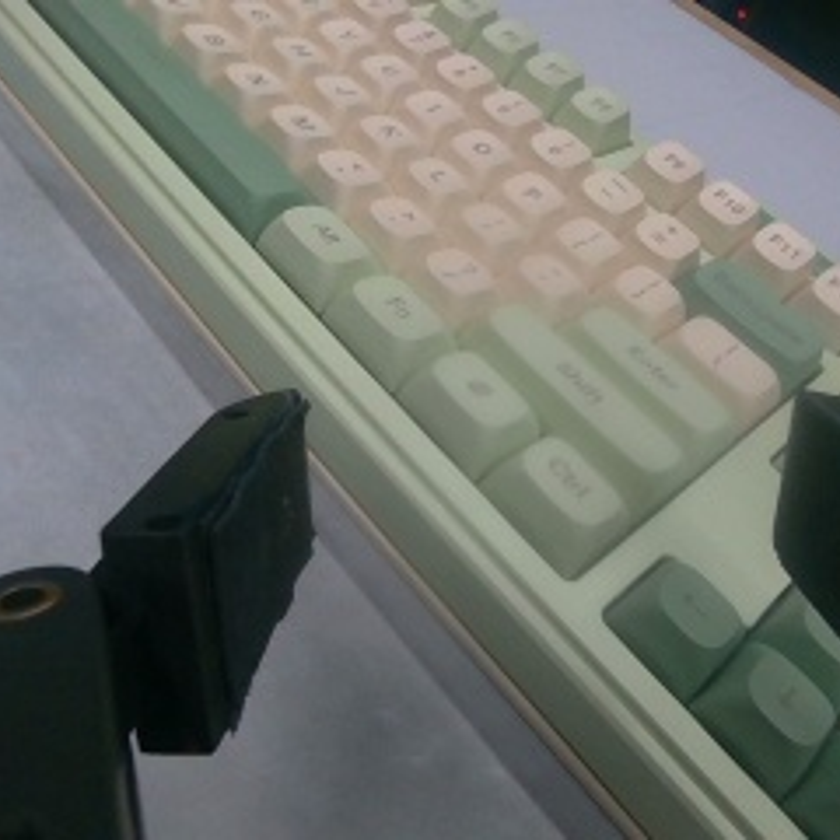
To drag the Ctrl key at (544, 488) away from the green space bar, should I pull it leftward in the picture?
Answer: No.
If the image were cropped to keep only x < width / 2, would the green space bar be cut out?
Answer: No.
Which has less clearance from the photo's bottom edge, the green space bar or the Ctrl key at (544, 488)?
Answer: The Ctrl key.
